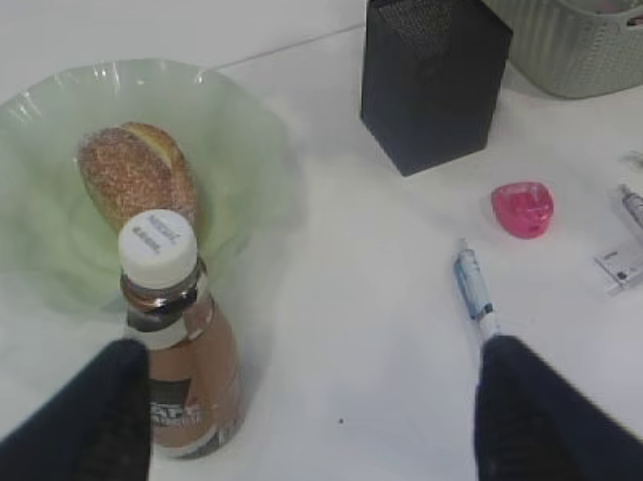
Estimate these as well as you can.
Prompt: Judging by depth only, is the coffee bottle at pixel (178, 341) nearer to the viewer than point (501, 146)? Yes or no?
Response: yes

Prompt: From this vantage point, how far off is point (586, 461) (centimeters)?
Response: 8.6

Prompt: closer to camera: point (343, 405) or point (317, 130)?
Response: point (343, 405)

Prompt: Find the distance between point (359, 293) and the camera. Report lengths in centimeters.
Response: 51.0

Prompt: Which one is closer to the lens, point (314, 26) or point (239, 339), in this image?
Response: point (239, 339)

